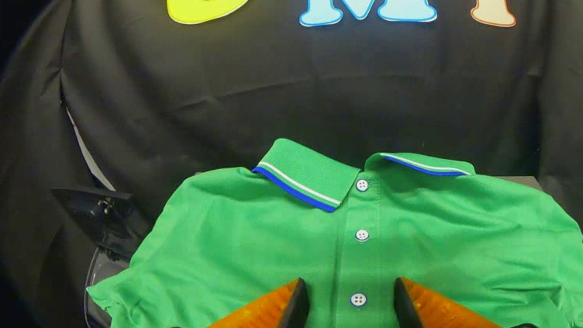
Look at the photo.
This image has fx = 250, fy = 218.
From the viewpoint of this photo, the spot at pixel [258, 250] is 7.1 inches away.
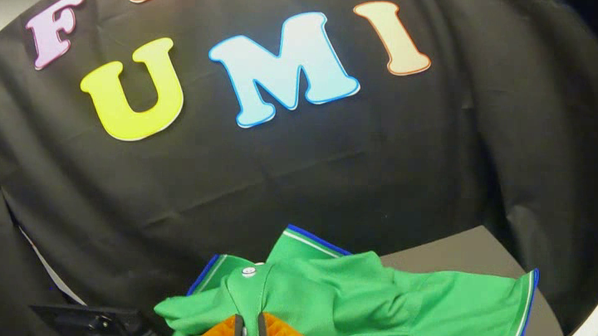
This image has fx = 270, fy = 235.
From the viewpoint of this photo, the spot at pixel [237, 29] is 26.5 inches away.
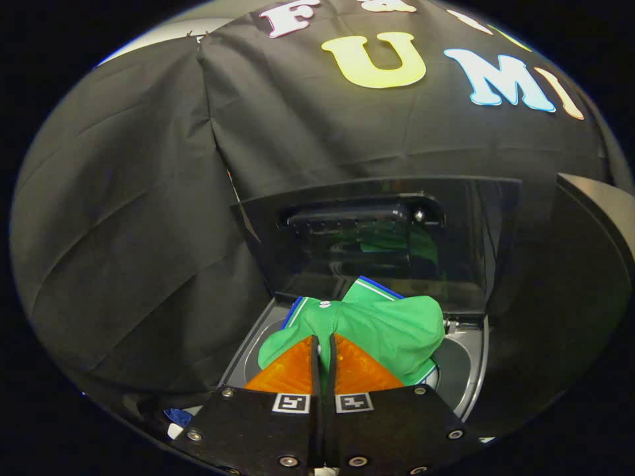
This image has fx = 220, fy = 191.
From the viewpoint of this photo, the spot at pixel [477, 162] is 19.8 inches away.
